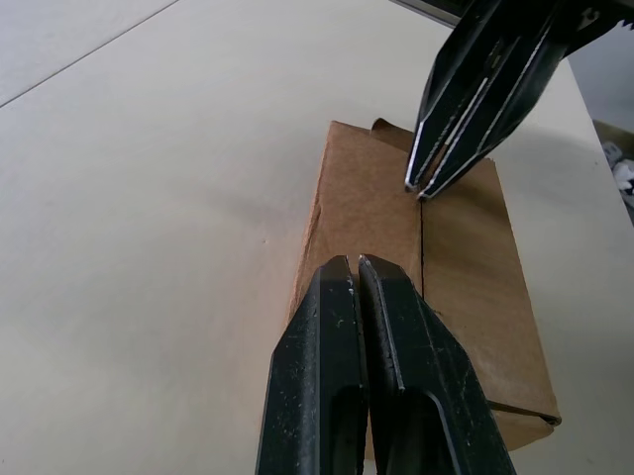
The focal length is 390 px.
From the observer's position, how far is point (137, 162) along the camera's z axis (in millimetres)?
200

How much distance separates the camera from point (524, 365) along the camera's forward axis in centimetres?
9.6

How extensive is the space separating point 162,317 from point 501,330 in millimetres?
119

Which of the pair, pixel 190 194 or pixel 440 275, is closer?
pixel 440 275

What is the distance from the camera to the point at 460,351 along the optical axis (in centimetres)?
6.4

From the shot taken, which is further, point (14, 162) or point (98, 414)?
point (14, 162)

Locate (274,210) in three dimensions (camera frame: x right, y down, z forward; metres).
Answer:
(-0.020, -0.012, 0.195)

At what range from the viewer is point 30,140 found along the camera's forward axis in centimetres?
19.5

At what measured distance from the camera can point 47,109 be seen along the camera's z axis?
0.688ft

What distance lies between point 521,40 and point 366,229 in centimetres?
7.1

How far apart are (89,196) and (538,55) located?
18.6 centimetres

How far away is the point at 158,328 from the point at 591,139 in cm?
34.1

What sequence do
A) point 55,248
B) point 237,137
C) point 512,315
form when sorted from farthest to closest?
point 237,137
point 55,248
point 512,315

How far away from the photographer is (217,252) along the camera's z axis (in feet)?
0.57

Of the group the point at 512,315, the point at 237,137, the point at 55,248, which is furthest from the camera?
the point at 237,137

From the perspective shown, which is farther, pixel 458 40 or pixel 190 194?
pixel 190 194

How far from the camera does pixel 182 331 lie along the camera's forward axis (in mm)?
149

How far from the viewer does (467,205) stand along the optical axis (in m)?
0.12

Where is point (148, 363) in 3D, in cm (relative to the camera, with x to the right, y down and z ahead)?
(-6.0, 4.6, 13.8)

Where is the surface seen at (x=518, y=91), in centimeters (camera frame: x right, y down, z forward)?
(5.7, -4.0, 10.8)

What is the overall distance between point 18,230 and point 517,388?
0.629 feet

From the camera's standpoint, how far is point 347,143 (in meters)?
0.14

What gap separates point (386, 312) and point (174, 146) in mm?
179
